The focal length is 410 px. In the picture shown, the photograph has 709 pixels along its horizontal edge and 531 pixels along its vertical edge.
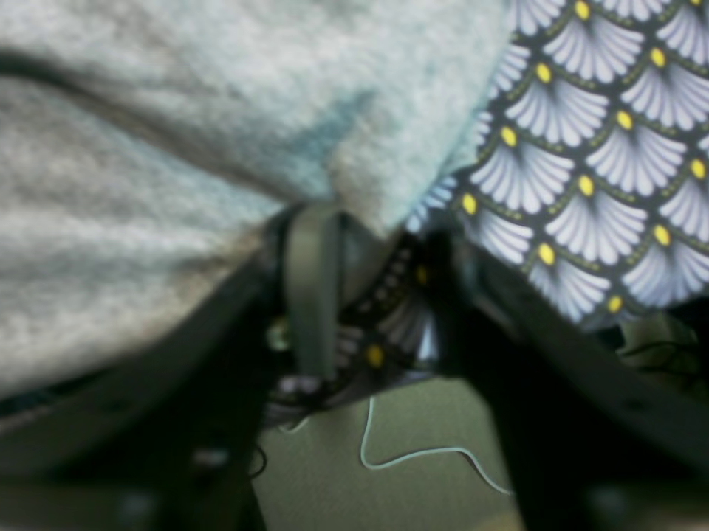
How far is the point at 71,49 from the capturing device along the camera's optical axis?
0.110 m

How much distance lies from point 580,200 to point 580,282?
0.032m

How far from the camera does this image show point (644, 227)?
0.494 ft

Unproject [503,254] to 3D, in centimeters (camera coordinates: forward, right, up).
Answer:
(14.5, 5.5, 0.4)

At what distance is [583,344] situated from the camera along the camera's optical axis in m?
0.064

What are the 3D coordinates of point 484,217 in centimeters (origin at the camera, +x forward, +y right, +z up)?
(14.7, 4.8, 1.8)

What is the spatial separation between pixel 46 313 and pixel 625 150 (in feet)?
0.659

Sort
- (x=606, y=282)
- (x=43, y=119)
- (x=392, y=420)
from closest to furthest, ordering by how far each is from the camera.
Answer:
1. (x=43, y=119)
2. (x=606, y=282)
3. (x=392, y=420)

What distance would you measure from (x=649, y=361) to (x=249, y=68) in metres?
1.037

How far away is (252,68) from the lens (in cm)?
11.3

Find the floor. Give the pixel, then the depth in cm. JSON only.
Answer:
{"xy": [387, 450], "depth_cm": 80.2}

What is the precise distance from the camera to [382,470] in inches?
31.47

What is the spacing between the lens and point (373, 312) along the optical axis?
0.127 m

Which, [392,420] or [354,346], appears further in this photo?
[392,420]

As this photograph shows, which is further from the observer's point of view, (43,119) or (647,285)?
(647,285)

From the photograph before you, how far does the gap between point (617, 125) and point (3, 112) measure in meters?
0.200

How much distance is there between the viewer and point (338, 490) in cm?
79.3

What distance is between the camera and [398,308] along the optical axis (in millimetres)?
126
